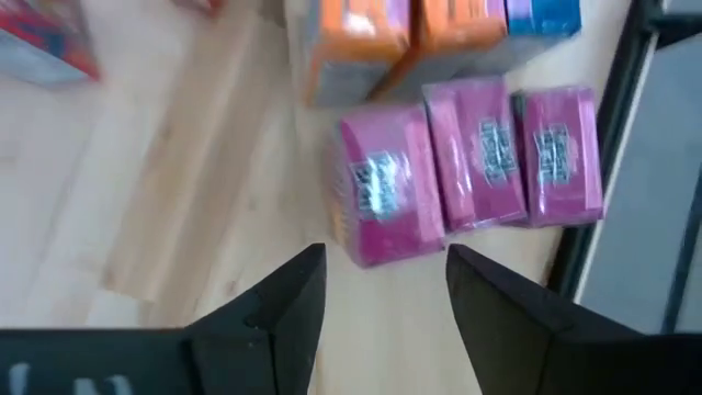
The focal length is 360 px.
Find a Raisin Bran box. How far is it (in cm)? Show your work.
Position in the image: (381, 177)
Endpoints: (370, 110), (393, 261)
Size in pixels = √((393 - 370)² + (261 - 110)²) = 153 px
Physical size ≈ 7.0 cm
Depth = focal length × physical size / size in pixels = 360 × 7.0 / 153 = 16.5 cm
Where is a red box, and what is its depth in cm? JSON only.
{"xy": [47, 58], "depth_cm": 22.9}
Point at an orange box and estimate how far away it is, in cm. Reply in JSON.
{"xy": [357, 29], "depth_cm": 15.4}
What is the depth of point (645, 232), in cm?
134.9
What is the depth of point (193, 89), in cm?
29.4
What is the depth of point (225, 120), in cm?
29.9
